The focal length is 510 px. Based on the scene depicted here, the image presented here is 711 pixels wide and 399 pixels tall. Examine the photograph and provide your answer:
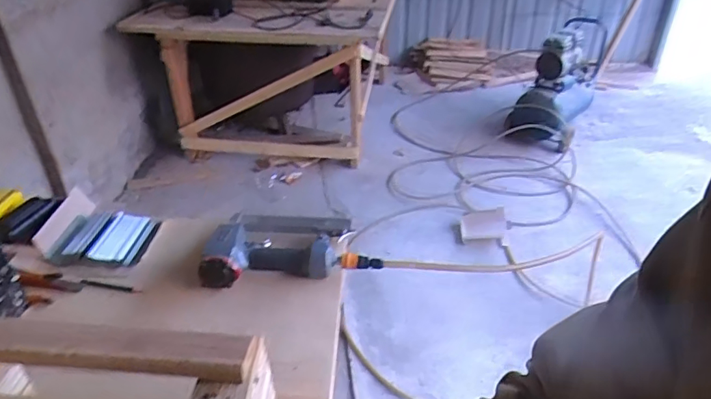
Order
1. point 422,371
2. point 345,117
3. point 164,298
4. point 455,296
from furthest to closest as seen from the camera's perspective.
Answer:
point 345,117 > point 455,296 > point 422,371 > point 164,298

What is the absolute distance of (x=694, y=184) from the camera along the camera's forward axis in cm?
191.8

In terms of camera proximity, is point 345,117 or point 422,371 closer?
point 422,371

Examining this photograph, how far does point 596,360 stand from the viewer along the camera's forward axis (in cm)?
31.2

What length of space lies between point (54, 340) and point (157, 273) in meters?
0.256

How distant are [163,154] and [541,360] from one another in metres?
1.948

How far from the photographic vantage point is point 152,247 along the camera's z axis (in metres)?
0.815

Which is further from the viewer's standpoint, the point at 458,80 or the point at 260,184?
the point at 458,80

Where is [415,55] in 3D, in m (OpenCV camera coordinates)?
(0.291, -0.690, 2.452)

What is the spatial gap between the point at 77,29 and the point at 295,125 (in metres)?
0.926

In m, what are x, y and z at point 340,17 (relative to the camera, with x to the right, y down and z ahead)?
(-0.047, -0.581, 1.642)

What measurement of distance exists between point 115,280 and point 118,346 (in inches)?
11.50

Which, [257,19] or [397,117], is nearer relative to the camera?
[257,19]

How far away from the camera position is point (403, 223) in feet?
5.945

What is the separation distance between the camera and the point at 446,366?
1.356 m

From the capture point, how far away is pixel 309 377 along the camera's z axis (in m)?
0.651

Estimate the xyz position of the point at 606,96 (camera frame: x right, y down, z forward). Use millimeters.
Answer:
(1213, -497, 2458)

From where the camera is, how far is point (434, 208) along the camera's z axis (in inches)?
72.35

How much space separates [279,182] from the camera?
194.8 cm

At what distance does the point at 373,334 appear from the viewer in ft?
4.647

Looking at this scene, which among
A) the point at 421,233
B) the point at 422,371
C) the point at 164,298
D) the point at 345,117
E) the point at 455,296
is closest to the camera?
the point at 164,298

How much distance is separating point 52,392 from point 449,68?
2.098 metres

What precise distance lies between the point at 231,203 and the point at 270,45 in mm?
645
